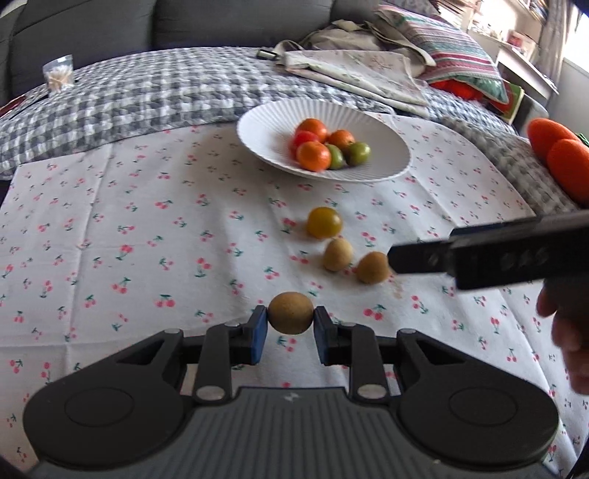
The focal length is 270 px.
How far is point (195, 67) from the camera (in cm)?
39.6
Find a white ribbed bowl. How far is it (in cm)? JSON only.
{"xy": [264, 122], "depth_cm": 33.8}
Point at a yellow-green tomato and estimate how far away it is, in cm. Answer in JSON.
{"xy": [324, 222], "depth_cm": 23.9}
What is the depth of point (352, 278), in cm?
22.5
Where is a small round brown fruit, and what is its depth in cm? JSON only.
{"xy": [290, 312], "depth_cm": 13.8}
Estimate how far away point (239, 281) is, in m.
0.208
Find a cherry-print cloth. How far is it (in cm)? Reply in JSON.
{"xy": [147, 240], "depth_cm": 22.6}
